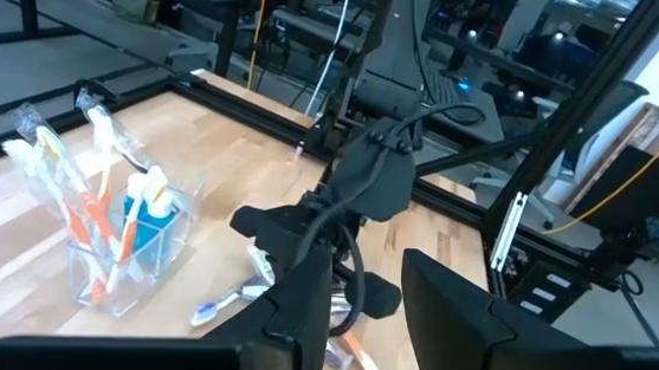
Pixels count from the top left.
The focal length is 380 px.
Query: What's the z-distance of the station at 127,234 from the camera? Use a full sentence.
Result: The depth of the station at 127,234 is 33.8 cm.
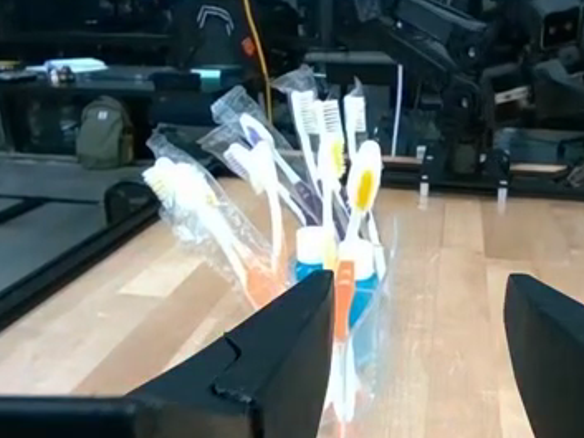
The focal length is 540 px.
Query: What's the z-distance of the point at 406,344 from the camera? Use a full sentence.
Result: The depth of the point at 406,344 is 40.8 cm.
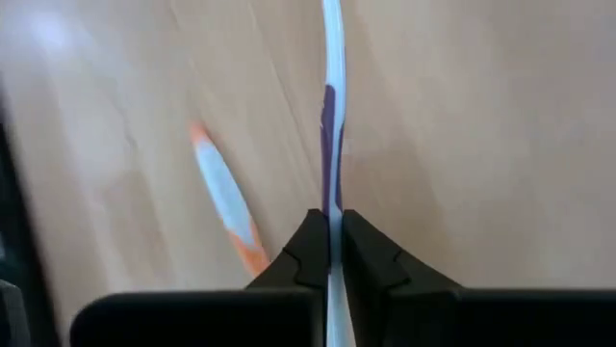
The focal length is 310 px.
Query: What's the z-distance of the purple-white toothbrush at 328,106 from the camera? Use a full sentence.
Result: The depth of the purple-white toothbrush at 328,106 is 14.2 cm.
